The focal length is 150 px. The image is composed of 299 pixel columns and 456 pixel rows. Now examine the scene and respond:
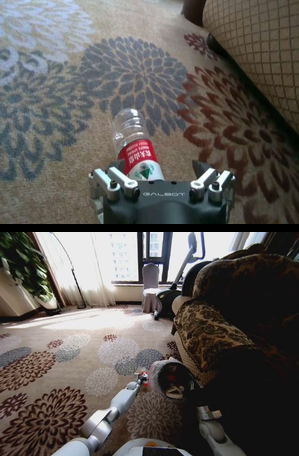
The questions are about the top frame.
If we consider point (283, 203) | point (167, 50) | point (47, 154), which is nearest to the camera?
point (47, 154)

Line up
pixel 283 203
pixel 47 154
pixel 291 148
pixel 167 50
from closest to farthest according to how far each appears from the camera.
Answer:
pixel 47 154
pixel 283 203
pixel 291 148
pixel 167 50

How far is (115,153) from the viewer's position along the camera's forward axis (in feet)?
0.90

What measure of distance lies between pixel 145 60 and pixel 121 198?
41.4cm

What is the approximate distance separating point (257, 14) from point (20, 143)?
0.68 meters

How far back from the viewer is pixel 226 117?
440mm

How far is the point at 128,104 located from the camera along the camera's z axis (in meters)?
0.36

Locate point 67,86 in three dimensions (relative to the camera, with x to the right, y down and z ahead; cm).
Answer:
(-18.7, -4.6, 33.7)

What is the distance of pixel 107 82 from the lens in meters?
0.38

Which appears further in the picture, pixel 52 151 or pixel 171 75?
pixel 171 75

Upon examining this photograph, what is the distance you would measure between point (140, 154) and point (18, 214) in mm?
161

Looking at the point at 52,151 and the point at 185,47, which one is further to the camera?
the point at 185,47

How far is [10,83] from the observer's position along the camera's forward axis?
0.30 m

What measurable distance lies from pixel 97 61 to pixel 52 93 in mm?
146

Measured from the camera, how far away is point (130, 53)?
1.641ft

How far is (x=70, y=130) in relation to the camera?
27.7 centimetres

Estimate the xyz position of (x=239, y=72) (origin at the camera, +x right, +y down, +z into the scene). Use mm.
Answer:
(395, -140, 670)

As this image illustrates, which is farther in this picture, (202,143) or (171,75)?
(171,75)

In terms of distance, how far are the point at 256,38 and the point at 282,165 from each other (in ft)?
0.99

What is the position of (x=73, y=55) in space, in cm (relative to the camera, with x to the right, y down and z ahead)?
(-21.0, -11.9, 40.9)

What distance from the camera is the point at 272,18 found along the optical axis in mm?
455

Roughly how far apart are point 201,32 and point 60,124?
81.7cm

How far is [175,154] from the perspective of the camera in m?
0.31
